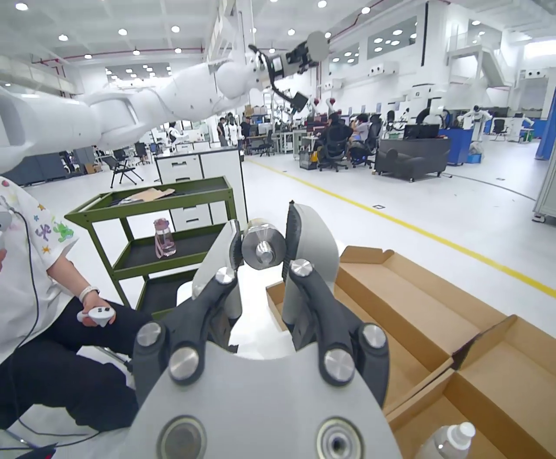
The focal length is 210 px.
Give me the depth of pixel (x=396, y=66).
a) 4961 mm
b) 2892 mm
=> a) 4961 mm
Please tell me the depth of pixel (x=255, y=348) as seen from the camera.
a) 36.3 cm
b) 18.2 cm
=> a) 36.3 cm
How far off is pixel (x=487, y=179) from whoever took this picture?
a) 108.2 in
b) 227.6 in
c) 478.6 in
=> a) 108.2 in
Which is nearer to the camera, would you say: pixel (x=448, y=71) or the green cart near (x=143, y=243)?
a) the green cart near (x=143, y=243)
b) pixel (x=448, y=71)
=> a) the green cart near (x=143, y=243)
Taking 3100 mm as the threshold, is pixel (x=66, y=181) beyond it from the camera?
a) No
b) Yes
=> b) Yes
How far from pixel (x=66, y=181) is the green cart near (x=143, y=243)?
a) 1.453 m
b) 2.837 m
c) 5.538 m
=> c) 5.538 m
